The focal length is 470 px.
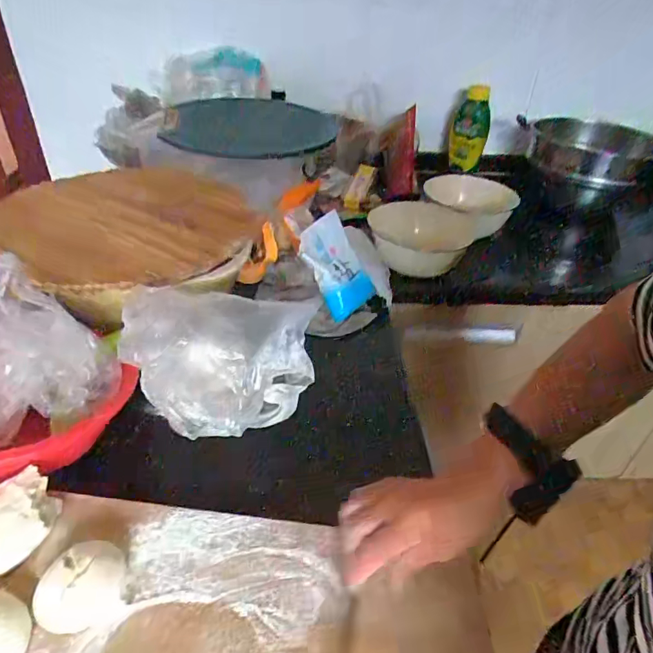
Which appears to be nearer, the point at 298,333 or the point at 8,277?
the point at 8,277

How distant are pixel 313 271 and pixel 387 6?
1.298ft

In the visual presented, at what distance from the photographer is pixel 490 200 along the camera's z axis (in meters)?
1.007

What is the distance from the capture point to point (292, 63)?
56.7cm

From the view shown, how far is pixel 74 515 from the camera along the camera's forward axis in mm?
439

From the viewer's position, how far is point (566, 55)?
108.3 centimetres

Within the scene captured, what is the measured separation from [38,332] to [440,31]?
0.830 m

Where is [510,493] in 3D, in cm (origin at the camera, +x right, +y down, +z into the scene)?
(16.6, 15.1, 43.0)

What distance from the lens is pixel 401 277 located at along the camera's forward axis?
0.850 metres

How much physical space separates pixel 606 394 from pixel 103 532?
477 millimetres

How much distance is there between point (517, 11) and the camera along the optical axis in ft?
2.990

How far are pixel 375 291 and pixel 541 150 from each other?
2.132 ft

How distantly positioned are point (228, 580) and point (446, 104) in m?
1.130

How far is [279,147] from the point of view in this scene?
2.559ft

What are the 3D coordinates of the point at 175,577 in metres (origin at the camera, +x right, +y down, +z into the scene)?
(-0.133, 0.222, 0.419)

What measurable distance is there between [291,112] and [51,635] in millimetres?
684

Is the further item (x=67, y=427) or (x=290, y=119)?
(x=290, y=119)

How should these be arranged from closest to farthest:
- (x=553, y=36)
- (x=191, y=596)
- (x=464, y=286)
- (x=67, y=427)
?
(x=191, y=596)
(x=67, y=427)
(x=464, y=286)
(x=553, y=36)

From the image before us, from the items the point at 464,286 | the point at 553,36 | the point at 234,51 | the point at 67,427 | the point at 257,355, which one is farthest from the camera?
the point at 553,36

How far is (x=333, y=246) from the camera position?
0.784 metres

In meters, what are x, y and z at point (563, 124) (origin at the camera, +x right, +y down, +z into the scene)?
(0.560, -0.476, 1.122)

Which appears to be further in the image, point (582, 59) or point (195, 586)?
point (582, 59)

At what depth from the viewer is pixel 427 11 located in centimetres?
75.9
